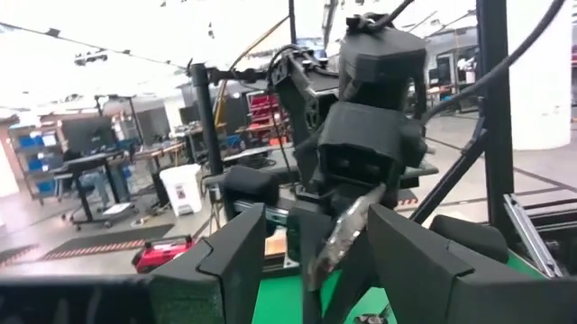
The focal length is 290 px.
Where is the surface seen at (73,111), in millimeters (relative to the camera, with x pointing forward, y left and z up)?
(4790, 3609, 890)

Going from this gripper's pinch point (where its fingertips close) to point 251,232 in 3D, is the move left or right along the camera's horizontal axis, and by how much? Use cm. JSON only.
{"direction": "left", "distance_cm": 2.1}

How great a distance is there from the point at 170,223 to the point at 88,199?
1.677m

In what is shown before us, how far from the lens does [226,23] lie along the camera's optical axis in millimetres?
4312

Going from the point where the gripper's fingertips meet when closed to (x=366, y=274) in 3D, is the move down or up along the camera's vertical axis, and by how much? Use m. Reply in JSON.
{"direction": "down", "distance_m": 0.049}

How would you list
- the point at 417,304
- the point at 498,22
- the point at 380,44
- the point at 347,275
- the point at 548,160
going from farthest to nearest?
the point at 548,160 > the point at 498,22 > the point at 380,44 > the point at 347,275 > the point at 417,304

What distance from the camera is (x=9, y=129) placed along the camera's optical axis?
184.41 inches

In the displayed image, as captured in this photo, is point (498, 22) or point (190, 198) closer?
point (498, 22)

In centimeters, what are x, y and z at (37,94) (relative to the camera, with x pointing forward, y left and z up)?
(461.6, 405.6, 113.2)

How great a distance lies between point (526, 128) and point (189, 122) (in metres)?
4.980

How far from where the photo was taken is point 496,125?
0.522 meters

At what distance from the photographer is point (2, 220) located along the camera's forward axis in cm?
432.3

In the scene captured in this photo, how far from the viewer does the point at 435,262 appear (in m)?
0.064

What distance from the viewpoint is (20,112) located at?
4.609 metres

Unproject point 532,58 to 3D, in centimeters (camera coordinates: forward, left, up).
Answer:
(332.7, -278.0, 123.1)

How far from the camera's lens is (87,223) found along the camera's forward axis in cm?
392.1

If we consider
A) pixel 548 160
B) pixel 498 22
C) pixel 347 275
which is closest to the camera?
pixel 347 275

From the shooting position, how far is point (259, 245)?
0.291 feet

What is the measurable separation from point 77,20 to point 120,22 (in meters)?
0.480

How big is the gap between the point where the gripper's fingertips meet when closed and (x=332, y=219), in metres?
0.084

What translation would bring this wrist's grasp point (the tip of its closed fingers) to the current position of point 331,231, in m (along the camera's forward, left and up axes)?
(0.074, -0.015, -0.023)

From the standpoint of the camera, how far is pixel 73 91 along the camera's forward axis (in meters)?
4.776

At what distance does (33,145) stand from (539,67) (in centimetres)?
730.8

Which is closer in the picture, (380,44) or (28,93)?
(380,44)

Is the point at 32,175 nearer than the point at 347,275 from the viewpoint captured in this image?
No

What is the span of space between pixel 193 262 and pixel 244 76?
1083 mm

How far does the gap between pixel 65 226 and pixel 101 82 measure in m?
2.340
